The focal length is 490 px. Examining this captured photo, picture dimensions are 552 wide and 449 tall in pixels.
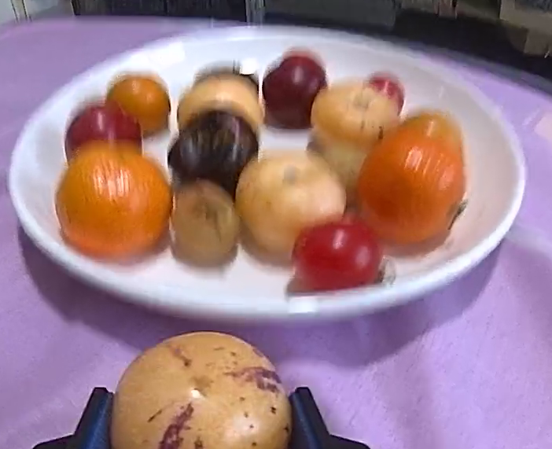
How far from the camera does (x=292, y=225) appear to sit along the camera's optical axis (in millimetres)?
181

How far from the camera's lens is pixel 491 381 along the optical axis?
0.158 meters

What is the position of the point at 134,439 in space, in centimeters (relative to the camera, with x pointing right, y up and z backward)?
(-3.0, -4.6, -9.4)

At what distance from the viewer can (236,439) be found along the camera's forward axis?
9.3 cm

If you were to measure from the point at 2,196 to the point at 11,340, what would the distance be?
109 mm

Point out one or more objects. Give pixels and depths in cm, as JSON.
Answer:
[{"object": "round tan melon", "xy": [201, 419], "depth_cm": 9.3}, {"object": "plate", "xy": [482, 230], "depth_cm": 18.1}]

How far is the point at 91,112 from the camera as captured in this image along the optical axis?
22.0cm

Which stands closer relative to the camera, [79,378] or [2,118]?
[79,378]

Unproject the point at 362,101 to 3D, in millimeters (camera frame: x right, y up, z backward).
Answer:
(45, 63, -240)

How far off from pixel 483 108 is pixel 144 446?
24.7 centimetres

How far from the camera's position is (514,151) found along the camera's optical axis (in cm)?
21.9

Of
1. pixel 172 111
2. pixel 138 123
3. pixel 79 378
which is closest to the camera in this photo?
pixel 79 378

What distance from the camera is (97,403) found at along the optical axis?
0.099 meters

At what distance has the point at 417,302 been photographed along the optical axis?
0.188 meters

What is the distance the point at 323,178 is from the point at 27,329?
0.134 m

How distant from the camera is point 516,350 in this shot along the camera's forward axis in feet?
0.557

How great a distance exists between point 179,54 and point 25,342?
227 millimetres

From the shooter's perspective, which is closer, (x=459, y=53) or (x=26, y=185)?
(x=26, y=185)
